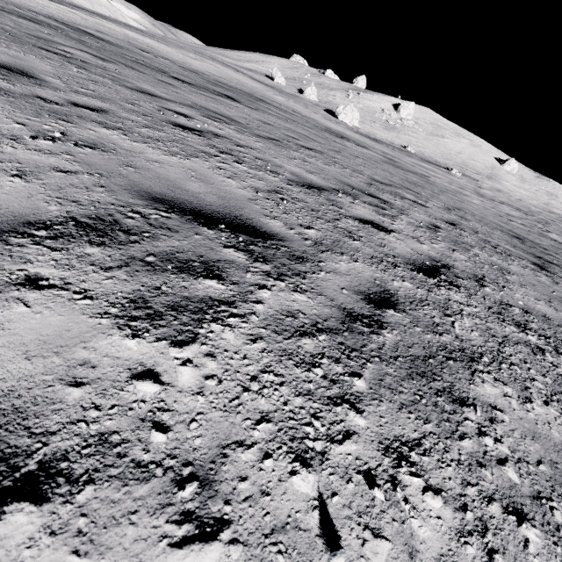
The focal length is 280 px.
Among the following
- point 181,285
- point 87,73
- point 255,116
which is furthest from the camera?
point 255,116

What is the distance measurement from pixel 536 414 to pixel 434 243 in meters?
3.02

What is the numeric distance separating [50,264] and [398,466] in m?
1.77

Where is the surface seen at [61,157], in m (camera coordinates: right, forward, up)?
(-1.71, 2.19, 0.96)

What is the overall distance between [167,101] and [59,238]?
18.2 feet

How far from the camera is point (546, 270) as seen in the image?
6215 millimetres

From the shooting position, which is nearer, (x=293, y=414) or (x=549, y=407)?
(x=293, y=414)

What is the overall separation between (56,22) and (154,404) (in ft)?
55.0

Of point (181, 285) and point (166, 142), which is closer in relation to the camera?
point (181, 285)

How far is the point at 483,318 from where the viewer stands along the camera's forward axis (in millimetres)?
2598

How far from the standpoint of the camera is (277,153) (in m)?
5.46

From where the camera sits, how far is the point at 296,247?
2396mm

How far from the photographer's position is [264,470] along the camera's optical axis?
95cm

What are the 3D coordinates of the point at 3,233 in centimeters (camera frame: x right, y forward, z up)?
(-139, 140, 24)

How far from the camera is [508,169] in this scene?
191 feet

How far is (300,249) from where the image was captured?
2385 mm

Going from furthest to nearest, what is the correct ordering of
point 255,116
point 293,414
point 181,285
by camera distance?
point 255,116, point 181,285, point 293,414

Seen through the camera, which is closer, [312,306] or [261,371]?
[261,371]

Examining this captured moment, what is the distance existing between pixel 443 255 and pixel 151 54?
16559 mm

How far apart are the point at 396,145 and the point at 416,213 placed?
40.6 meters

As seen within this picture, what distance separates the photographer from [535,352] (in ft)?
7.86

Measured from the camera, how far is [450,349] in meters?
1.94

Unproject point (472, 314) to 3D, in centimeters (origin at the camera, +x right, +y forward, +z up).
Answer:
(176, 257, -31)
